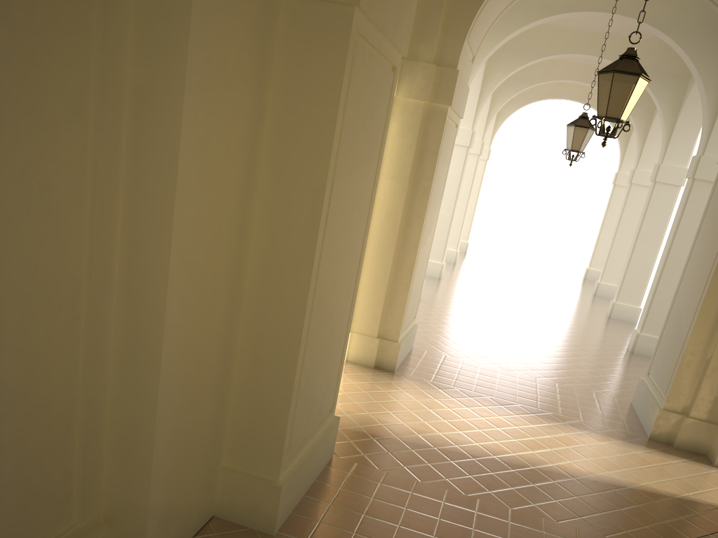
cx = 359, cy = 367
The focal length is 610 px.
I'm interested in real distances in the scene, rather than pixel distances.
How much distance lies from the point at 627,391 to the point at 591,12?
23.7 ft

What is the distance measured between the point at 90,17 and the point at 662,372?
8.04 metres

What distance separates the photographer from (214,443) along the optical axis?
436 centimetres

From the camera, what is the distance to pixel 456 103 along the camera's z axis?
26.4 feet

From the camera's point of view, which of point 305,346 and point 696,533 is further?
point 696,533

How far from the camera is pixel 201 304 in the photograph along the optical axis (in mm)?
3625

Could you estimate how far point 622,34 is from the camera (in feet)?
47.4

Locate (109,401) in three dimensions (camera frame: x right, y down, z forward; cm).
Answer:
(-142, 19, 349)

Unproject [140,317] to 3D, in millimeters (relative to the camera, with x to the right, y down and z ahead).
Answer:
(-1174, -265, 3301)

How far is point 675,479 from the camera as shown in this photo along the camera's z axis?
7.01 meters

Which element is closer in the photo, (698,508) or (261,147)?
(261,147)

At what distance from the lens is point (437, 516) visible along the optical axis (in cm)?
530

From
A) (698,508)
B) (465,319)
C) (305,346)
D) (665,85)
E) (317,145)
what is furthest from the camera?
(665,85)

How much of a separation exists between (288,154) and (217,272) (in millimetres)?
887

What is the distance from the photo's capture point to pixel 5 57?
7.61ft

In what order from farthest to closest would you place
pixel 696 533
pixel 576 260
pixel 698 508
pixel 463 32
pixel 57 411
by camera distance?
pixel 576 260, pixel 463 32, pixel 698 508, pixel 696 533, pixel 57 411

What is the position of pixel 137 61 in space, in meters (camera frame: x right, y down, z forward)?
(-1.05, -1.45, 2.93)

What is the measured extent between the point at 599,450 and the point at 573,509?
180 centimetres

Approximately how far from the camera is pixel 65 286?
9.71 ft

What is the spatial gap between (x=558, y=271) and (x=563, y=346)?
521 inches

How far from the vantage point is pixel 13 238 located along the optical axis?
2579mm

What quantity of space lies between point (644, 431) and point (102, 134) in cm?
772

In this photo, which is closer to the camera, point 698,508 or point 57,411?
point 57,411
